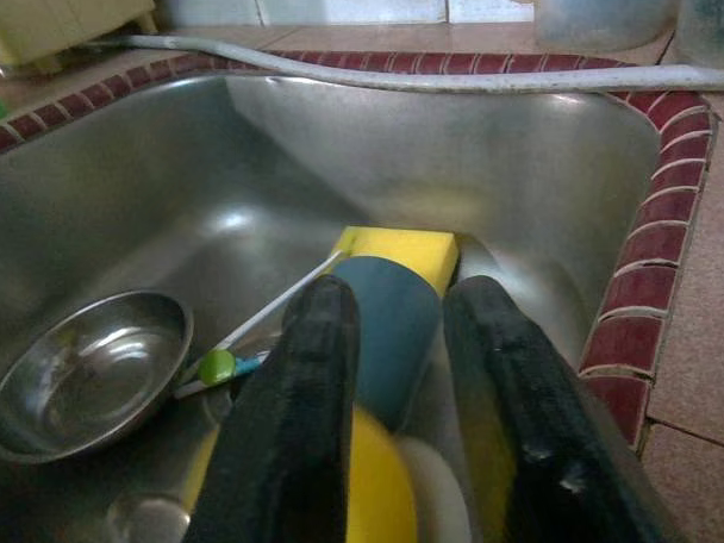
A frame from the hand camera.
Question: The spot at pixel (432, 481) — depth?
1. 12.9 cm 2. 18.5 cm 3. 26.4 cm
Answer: 2

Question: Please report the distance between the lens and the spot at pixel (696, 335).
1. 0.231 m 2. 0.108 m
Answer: 2

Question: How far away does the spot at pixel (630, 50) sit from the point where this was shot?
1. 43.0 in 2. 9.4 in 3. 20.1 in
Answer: 2

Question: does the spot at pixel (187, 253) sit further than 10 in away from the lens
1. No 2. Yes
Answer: 2

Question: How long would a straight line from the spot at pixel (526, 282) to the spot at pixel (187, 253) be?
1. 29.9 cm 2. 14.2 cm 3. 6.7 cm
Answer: 1

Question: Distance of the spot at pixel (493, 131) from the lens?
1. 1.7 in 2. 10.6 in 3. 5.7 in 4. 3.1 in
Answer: 2

